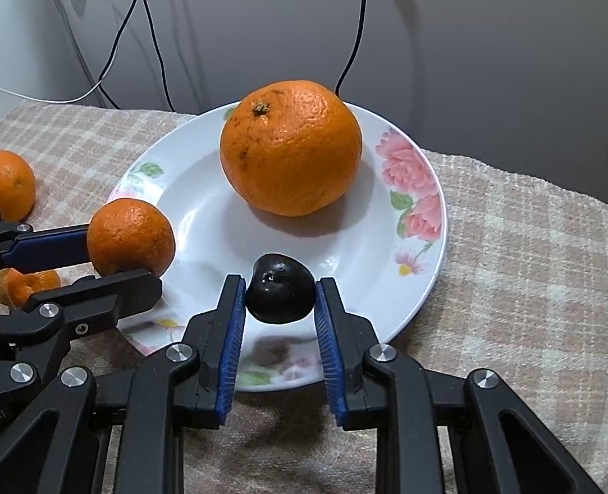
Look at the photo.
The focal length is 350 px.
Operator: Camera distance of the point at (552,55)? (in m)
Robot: Roughly 0.226 metres from the viewpoint.
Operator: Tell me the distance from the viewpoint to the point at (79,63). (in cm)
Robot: Looks like 43.9 centimetres.
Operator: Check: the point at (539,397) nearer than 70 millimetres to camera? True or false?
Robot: False
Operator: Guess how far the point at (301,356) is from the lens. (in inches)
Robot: 5.0 inches, roughly.
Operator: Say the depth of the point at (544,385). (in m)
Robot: 0.127 metres, roughly.
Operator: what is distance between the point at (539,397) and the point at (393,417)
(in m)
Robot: roughly 0.118 metres
